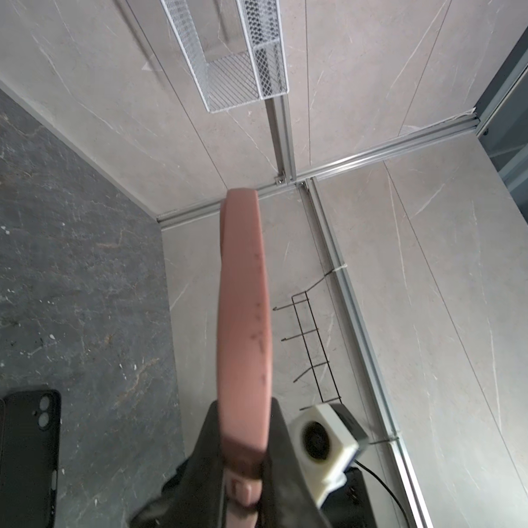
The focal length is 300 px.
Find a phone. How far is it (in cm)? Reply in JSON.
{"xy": [32, 408], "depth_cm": 35.7}
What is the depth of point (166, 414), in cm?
64.9
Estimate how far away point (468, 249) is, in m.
0.727
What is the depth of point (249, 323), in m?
0.068
